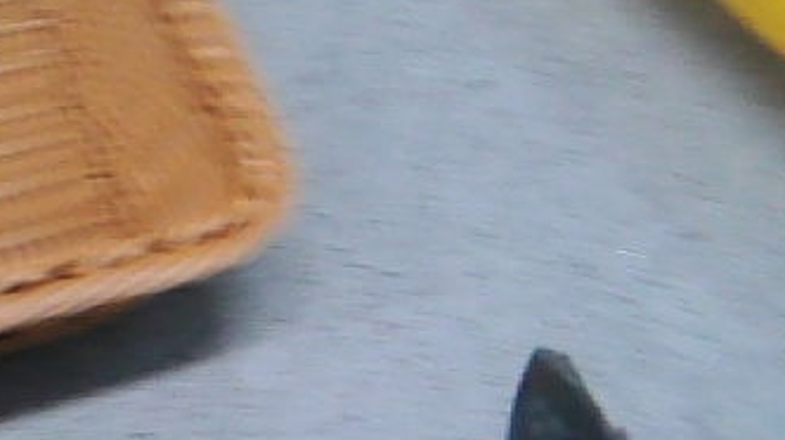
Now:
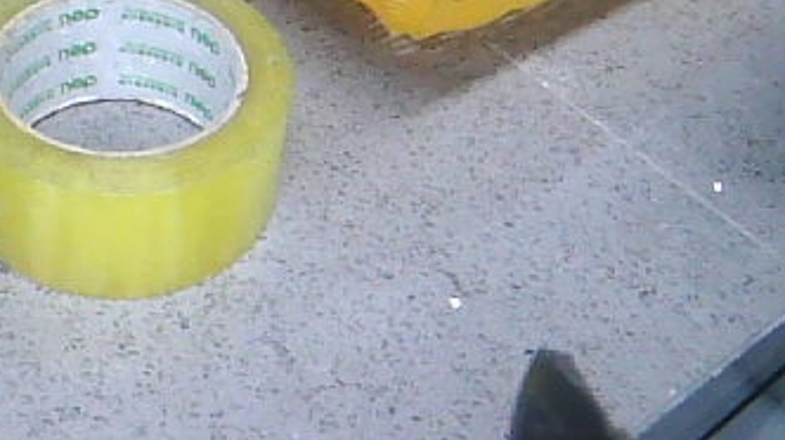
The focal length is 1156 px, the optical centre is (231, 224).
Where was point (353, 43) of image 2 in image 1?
out of view
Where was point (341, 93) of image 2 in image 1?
out of view
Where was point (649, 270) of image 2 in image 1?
out of view
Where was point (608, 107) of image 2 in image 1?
out of view
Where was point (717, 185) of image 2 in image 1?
out of view
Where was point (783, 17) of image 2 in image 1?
out of view
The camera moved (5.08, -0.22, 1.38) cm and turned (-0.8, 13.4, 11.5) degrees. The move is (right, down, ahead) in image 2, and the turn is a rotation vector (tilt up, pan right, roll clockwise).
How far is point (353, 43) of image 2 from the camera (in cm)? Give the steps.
In image 1: out of view, so can't triangulate
Depth by eye ≈ 45.7 cm
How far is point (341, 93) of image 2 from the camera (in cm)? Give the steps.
In image 1: out of view, so can't triangulate
Depth by eye ≈ 43.7 cm
